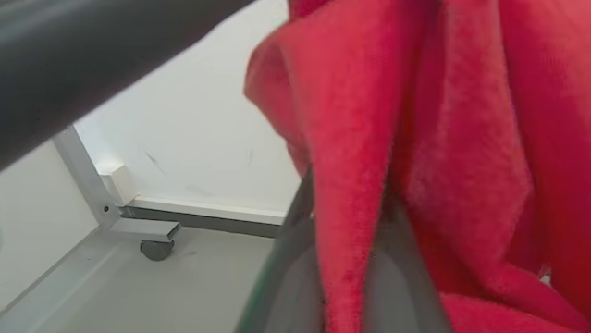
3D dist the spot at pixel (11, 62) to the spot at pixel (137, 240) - 1055 millimetres
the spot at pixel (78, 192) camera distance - 961 millimetres
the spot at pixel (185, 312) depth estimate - 849 millimetres
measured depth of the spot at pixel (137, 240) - 1068 millimetres
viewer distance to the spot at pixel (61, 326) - 908 millimetres
